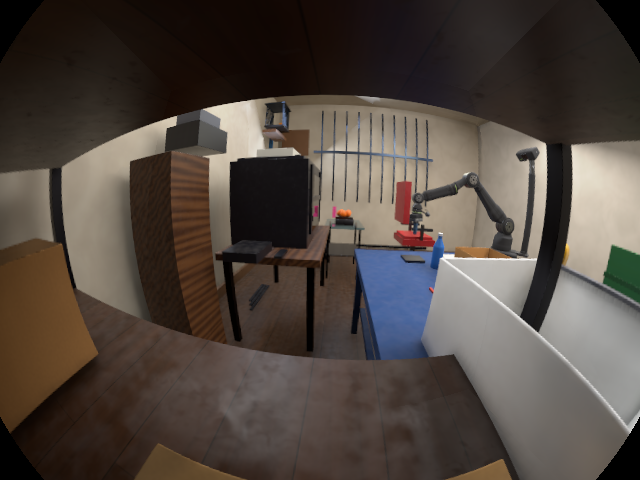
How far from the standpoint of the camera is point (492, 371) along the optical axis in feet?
0.788

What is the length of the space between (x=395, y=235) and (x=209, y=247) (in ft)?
8.984

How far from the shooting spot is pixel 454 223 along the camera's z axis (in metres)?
4.248

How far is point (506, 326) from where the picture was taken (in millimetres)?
238

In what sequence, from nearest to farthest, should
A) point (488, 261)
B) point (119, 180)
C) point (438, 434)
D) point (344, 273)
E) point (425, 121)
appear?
point (438, 434) → point (488, 261) → point (119, 180) → point (344, 273) → point (425, 121)

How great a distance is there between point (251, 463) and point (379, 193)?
4473 millimetres

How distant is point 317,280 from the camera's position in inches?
111.74

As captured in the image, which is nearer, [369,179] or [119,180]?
[119,180]

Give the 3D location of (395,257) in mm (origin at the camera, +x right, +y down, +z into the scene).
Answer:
(517, 120, 1446)

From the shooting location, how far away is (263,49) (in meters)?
0.166

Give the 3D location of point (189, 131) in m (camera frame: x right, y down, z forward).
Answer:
(-0.771, -0.641, 1.034)

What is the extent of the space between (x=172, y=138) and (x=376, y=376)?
151.8 centimetres

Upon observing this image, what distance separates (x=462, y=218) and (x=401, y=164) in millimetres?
1860

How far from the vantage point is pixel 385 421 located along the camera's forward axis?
0.807ft

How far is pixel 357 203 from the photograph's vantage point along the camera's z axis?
4.357 meters

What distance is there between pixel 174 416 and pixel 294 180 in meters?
1.391

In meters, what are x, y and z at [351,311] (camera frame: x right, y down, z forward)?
(0.312, 0.707, 2.088)

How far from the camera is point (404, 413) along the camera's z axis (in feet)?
0.841

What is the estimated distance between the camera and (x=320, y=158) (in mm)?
4219

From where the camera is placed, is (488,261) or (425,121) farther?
(425,121)

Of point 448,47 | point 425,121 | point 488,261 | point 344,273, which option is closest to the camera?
point 448,47

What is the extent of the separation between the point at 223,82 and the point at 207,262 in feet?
3.884

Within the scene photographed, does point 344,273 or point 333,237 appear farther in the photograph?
point 333,237
